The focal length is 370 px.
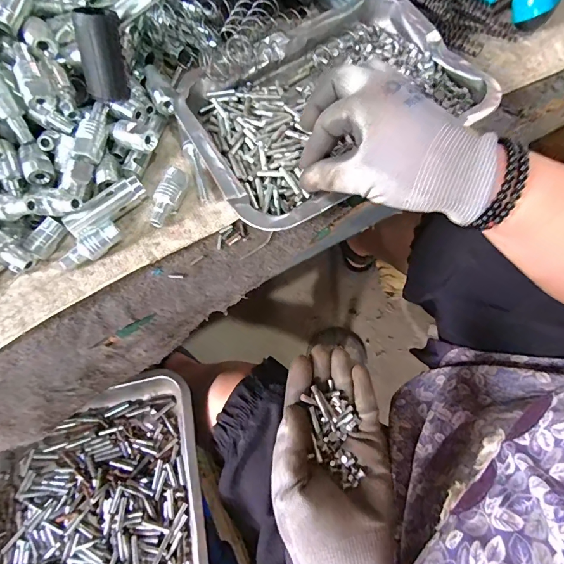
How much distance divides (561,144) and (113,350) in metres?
0.903

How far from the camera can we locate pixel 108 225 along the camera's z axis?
310 millimetres

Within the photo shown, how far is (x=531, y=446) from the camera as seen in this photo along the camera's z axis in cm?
21.5

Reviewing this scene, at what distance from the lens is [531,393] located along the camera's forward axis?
0.372 m

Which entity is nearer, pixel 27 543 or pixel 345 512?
pixel 345 512

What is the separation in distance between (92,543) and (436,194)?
45.6 cm

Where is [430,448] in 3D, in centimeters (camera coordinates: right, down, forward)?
(15.2, 17.1, 38.4)

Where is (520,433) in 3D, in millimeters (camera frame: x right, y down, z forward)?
(146, 92, 228)

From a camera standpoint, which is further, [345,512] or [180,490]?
[180,490]

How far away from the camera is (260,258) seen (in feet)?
1.015

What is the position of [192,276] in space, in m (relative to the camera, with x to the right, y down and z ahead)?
(-0.074, -0.004, 0.309)

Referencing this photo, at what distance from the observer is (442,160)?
229 millimetres

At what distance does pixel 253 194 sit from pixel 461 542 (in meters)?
0.272

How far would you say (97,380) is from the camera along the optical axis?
1.009ft

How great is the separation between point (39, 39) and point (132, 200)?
151 mm

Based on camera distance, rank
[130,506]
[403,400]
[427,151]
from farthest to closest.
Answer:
[403,400], [130,506], [427,151]

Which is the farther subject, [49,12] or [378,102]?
[49,12]

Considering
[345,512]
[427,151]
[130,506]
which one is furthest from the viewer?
[130,506]

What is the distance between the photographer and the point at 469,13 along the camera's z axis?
0.377m

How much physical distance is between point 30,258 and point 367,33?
384 mm

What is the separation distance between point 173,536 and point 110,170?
36.3 cm

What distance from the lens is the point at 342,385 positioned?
1.010 feet

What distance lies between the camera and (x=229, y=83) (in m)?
0.355
